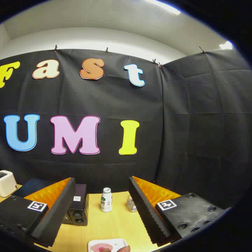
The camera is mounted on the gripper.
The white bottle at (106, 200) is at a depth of 45.2 centimetres.
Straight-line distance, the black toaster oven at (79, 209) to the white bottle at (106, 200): 19.8 centimetres.
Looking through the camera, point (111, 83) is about 85.4 centimetres away.
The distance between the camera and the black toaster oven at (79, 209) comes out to 28.3 centimetres.
